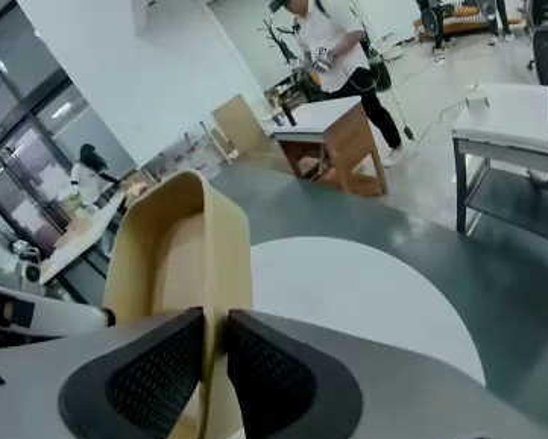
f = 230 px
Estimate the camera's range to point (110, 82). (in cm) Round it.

roughly 242 cm

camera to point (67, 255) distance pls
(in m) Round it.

roughly 0.85 m

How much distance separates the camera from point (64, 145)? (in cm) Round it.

roughly 255 cm

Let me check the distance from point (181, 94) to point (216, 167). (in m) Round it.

roughly 1.30 m

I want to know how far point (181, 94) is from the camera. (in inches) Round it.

roughly 118 in

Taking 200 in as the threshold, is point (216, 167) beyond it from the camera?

no

